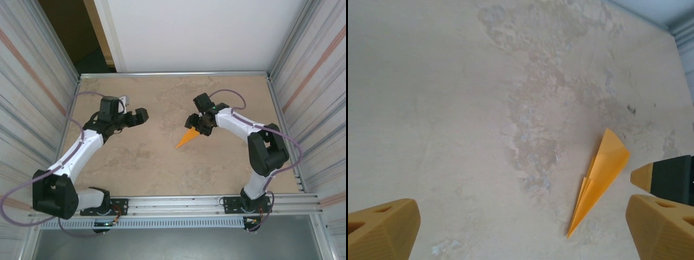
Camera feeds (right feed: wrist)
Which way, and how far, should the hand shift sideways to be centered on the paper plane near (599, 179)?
5.2in right
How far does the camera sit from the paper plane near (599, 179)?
13.7in
